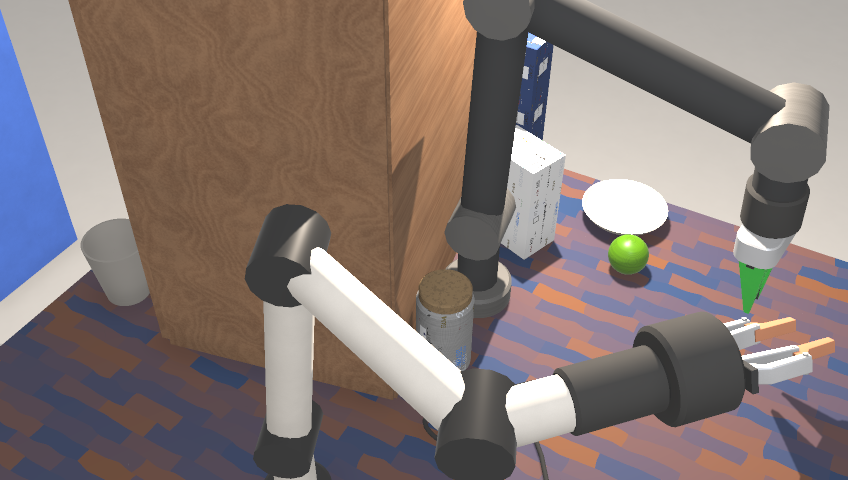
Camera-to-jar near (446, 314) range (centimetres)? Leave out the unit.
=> 109.0
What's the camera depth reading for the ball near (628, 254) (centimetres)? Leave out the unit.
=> 127.6
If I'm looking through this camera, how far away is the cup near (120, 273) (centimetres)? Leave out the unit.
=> 120.9
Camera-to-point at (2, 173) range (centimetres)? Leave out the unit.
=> 206.1
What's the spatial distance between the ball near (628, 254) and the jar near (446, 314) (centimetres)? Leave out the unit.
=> 32.4
